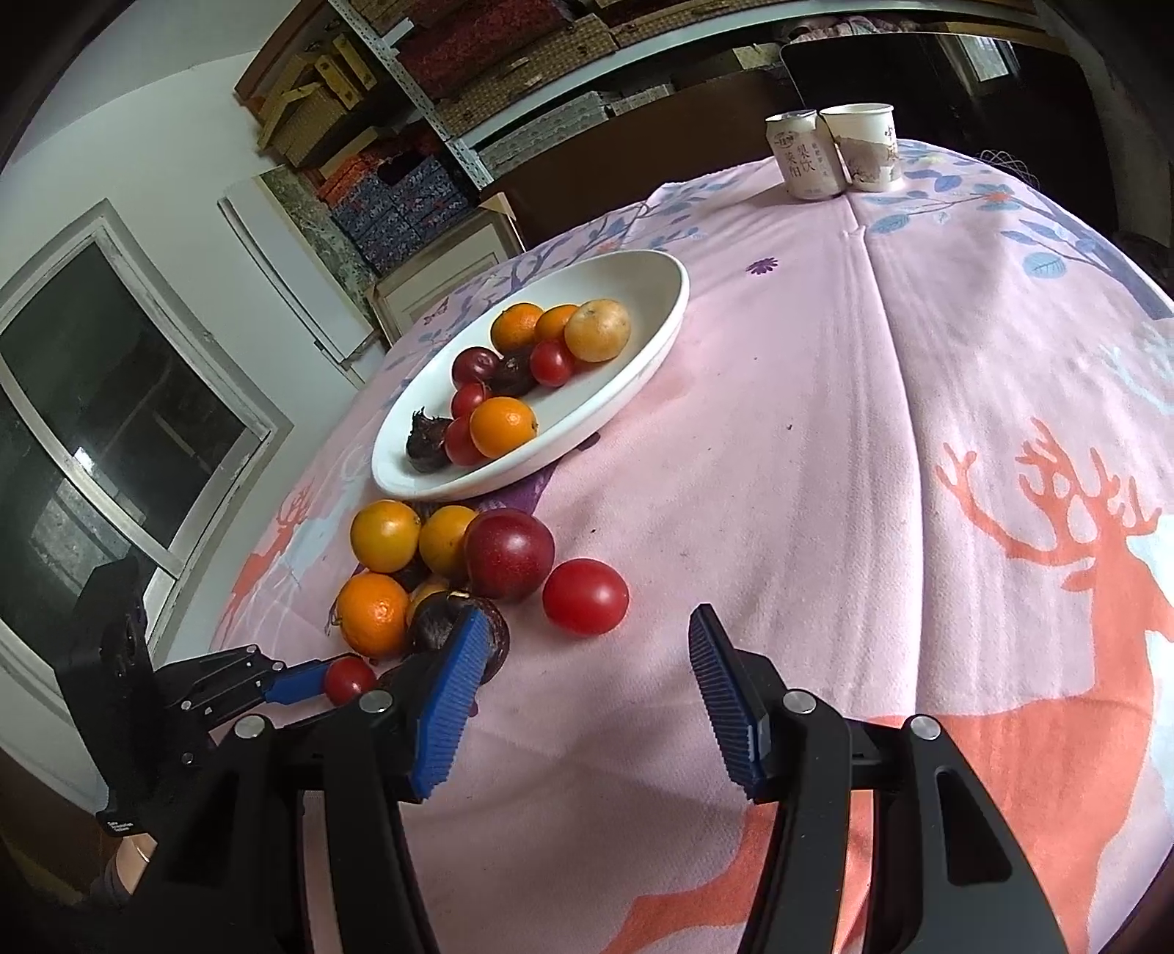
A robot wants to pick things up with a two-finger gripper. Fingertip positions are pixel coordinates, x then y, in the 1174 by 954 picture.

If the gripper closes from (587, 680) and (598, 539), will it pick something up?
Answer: Yes

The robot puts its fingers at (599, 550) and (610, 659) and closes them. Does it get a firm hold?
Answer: Yes

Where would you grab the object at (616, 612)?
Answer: [[591, 662], [591, 555]]

